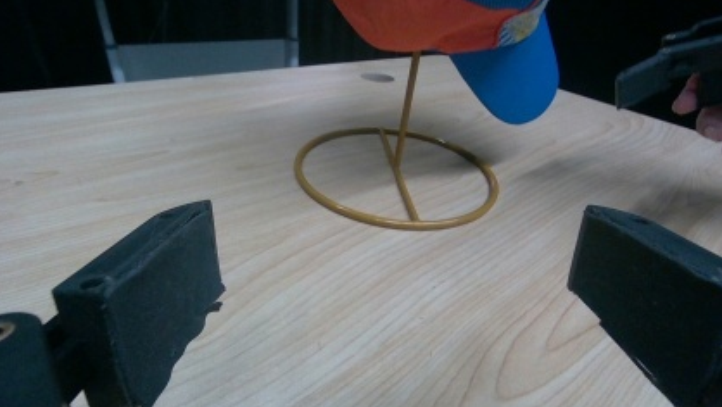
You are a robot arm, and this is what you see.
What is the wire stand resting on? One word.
Table

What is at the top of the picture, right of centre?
A red and blue cap

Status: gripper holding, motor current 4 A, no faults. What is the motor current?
4 A

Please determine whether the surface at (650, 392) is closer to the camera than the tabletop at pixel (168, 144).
yep

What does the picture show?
A red and blue cap hangs on a yellowish wire stand on a light wood-grain table, with dark gripper jaws in the foreground.

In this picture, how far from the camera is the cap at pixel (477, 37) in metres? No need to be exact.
0.23

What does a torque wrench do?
It tightens a fastener to a specific torque.

